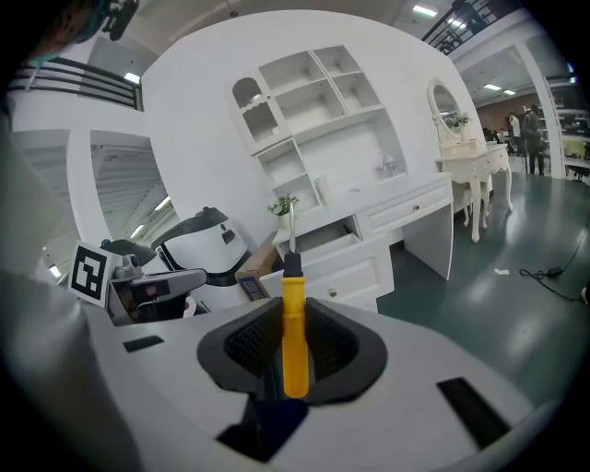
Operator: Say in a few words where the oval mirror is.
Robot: On top of the dressing table
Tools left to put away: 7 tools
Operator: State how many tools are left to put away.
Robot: There are 7 tools left to put away.
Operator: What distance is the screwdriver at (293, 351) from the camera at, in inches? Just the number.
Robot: 3.7
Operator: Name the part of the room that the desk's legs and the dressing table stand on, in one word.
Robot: Floor
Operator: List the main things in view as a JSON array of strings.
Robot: ["screwdriver", "gripper", "white desk with shelves", "potted plant", "cardboard box", "dressing table with mirror", "black-and-white square marker", "black cable", "people"]
